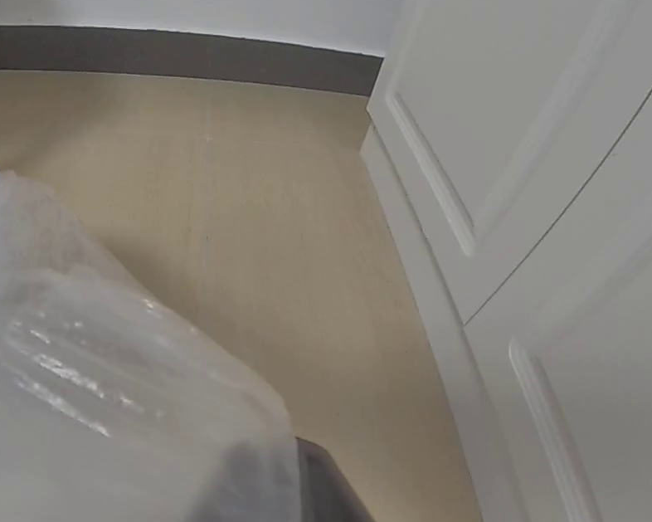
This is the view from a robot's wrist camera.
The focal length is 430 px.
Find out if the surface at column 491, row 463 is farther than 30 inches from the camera nope
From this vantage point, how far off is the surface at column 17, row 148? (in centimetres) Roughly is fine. around 53 centimetres
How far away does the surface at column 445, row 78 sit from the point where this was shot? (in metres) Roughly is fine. around 0.46 metres
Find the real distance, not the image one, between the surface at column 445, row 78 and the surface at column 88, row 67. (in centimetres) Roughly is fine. around 65 centimetres
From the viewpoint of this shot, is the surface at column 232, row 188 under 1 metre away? yep
